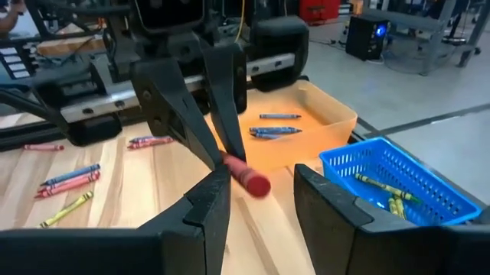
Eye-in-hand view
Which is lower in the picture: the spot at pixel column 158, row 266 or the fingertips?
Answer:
In the picture, the spot at pixel column 158, row 266 appears lower than the fingertips.
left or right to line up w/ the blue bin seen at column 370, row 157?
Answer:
Right.
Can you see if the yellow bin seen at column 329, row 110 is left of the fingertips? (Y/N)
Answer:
N
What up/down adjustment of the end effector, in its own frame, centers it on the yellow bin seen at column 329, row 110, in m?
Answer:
The gripper should go 0.071 meters down.
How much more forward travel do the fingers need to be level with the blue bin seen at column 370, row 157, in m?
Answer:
Looks like 0.255 meters.
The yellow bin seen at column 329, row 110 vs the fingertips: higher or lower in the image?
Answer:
The yellow bin seen at column 329, row 110 is higher in the image.
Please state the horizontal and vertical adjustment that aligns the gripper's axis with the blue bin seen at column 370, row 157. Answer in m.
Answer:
It's 0.186 meters right and 0.113 meters down.
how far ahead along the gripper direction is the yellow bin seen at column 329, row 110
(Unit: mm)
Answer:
Estimated 382 millimeters.
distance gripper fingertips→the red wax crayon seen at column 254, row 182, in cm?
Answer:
Something like 1.4 centimeters.
